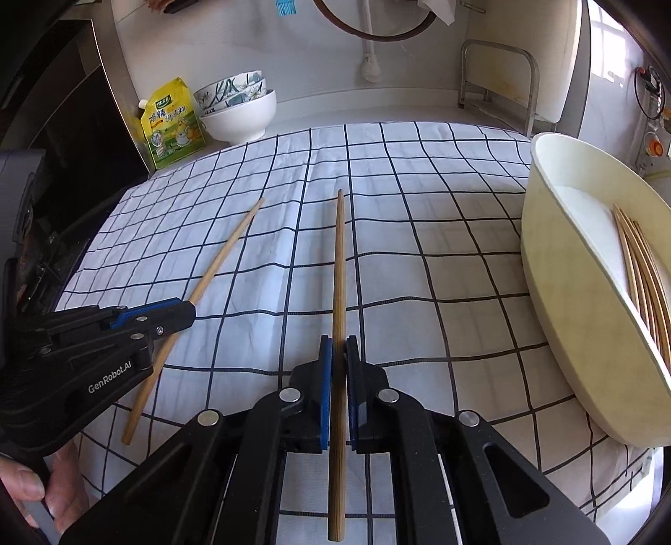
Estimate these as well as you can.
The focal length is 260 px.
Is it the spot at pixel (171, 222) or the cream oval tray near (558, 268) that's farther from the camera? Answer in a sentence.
The farther one is the spot at pixel (171, 222).

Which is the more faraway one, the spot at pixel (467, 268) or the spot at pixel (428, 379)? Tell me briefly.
Probably the spot at pixel (467, 268).

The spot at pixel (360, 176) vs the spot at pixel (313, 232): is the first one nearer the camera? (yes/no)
No

